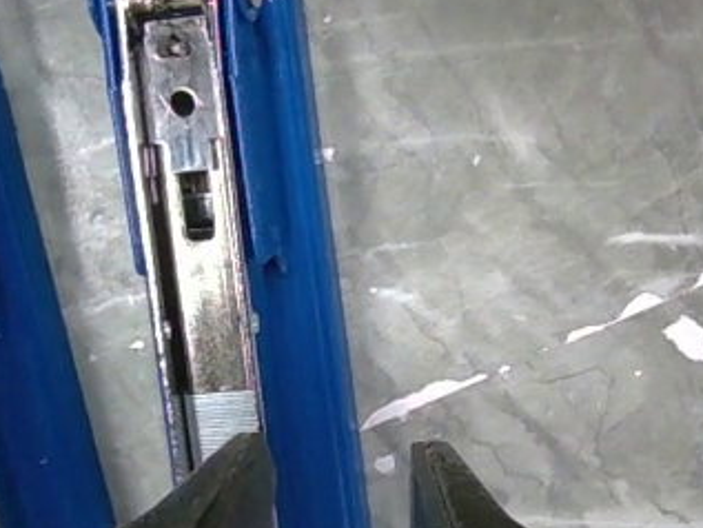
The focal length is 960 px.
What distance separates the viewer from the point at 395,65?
0.558ft

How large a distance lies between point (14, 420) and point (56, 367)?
0.01 metres

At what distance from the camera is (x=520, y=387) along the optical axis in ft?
0.57

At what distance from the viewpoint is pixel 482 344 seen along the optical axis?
17.5cm

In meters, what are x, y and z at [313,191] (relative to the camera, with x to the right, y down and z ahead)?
(-0.006, -0.012, 0.168)

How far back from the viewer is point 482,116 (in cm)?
16.9

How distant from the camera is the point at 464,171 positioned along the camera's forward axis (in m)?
0.17

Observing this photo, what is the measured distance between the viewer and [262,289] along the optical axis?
0.16 meters

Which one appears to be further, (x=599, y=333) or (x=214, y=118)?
(x=599, y=333)

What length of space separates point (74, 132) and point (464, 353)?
82 mm

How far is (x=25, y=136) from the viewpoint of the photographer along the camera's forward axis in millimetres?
180

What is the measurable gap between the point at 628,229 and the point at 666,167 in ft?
0.04

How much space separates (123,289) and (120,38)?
0.167ft

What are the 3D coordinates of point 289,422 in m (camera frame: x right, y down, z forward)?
(-0.011, 0.029, 0.172)

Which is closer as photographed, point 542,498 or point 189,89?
point 189,89

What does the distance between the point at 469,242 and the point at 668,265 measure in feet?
0.12

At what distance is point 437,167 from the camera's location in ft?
0.56

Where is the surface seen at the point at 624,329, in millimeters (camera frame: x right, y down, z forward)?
(49, 12, 171)

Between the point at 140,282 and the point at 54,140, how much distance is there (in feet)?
0.10

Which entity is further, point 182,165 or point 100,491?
point 100,491

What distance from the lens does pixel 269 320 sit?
164mm
